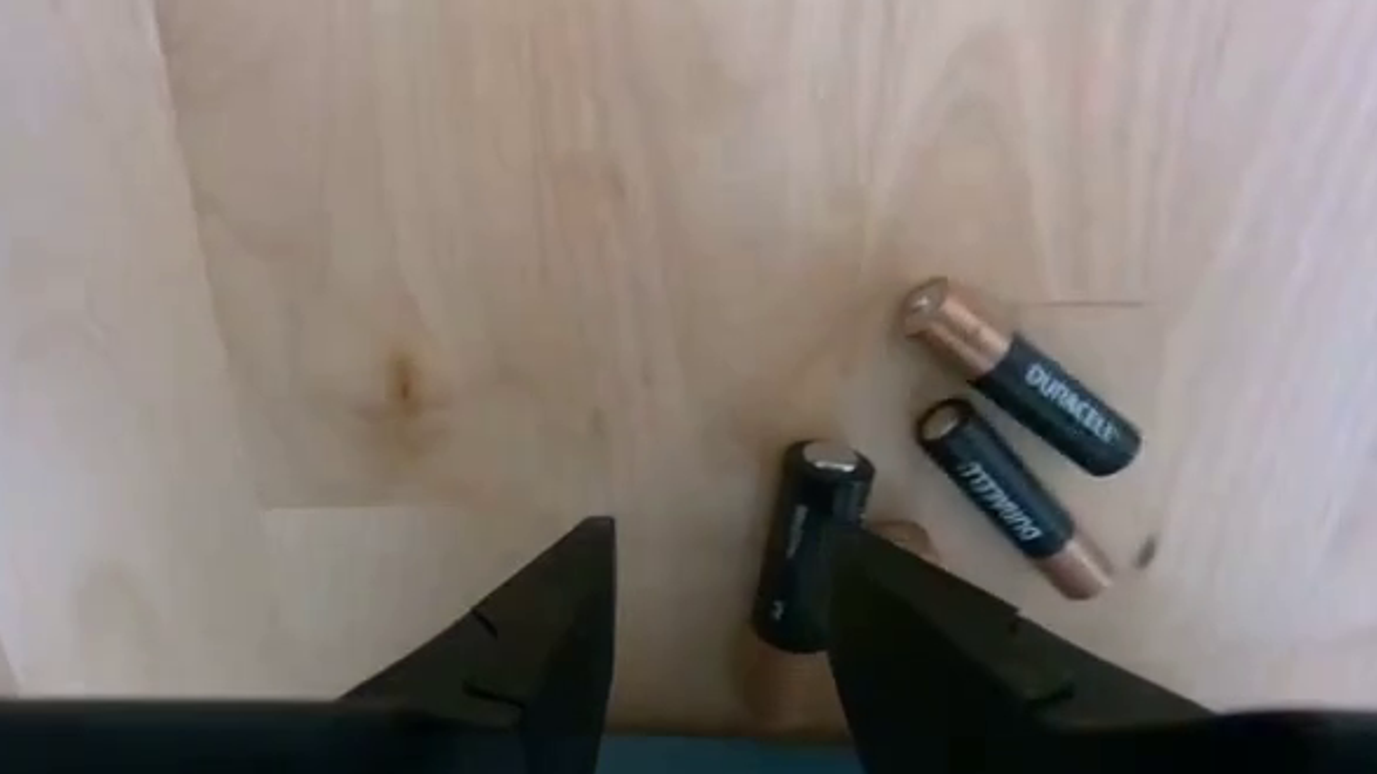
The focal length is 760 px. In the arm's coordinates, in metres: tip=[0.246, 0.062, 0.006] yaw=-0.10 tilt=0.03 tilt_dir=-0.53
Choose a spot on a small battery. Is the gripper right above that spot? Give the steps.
Small battery: pixel (826, 470)
Going straight down, the gripper lands at: (713, 482)
Error right in the picture ≈ 0.018 m
Error up in the picture ≈ 0.005 m
Picture right, in the arm's axes = (cos(yaw), sin(yaw)) = (cos(-0.10), sin(-0.10)) = (0.995, -0.100)
Picture up, in the arm's axes = (-sin(yaw), cos(yaw)) = (0.100, 0.995)
Move = error right * picture right + error up * picture up = 0.018 * (0.995, -0.100) + 0.005 * (0.100, 0.995) = (0.018, 0.003) m
New position = tip + move = (0.246, 0.062) + (0.018, 0.003) = (0.264, 0.065) m
Length of the move = sqrt(0.018^2 + 0.003^2) = 0.018 m
Lined up (within 0.02 m)? 0.018 < 0.02, so yes
